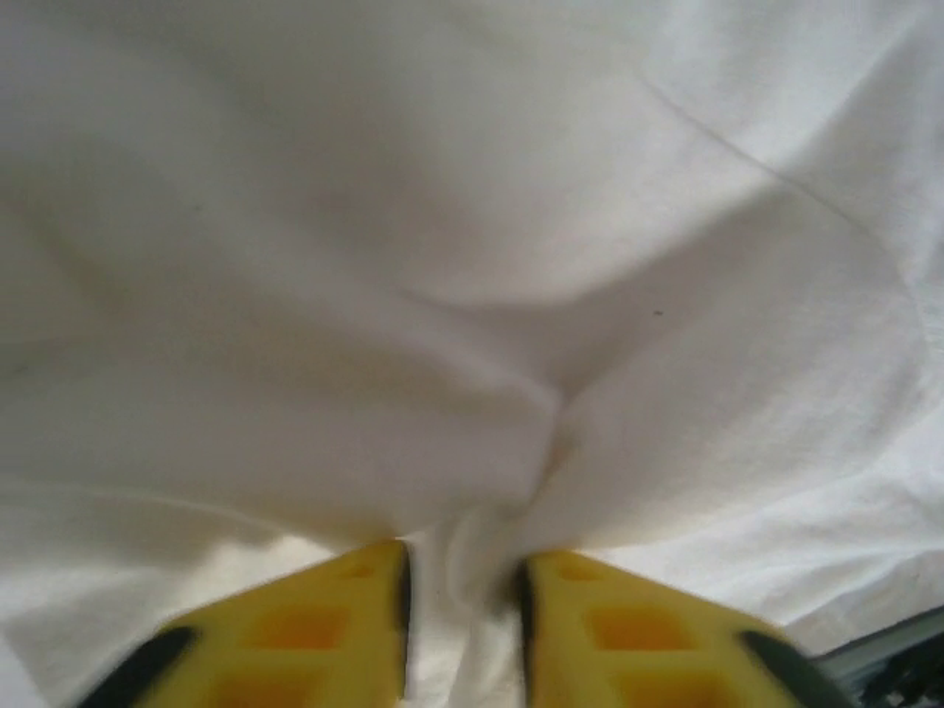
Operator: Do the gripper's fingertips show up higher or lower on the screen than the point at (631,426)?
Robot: lower
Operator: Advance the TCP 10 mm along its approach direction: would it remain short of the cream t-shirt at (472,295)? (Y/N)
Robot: Y
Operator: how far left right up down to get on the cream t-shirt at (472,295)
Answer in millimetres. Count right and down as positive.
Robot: (1, -38)
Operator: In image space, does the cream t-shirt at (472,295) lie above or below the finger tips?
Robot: above
